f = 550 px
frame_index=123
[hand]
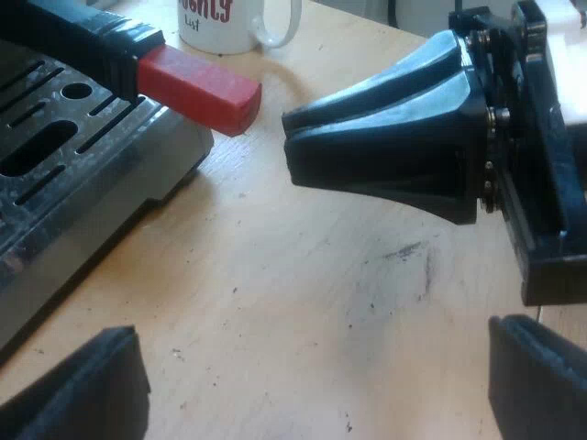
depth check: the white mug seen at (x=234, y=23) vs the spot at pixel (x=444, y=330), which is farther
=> white mug seen at (x=234, y=23)
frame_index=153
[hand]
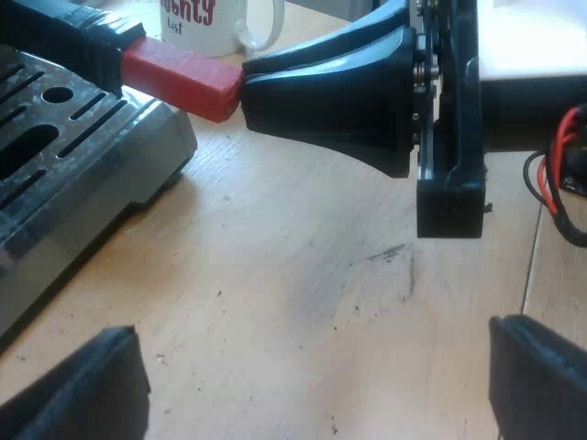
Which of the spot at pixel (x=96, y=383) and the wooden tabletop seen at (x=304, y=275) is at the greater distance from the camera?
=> wooden tabletop seen at (x=304, y=275)
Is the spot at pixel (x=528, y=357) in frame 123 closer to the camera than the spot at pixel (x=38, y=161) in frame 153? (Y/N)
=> Y
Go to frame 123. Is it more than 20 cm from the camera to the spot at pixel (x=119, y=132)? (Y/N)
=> Y
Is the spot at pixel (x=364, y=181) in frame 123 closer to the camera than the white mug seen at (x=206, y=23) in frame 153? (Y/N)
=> Y
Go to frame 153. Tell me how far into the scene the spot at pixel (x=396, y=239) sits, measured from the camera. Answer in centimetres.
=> 39.2
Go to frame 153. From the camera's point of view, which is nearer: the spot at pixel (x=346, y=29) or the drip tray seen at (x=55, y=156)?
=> spot at pixel (x=346, y=29)
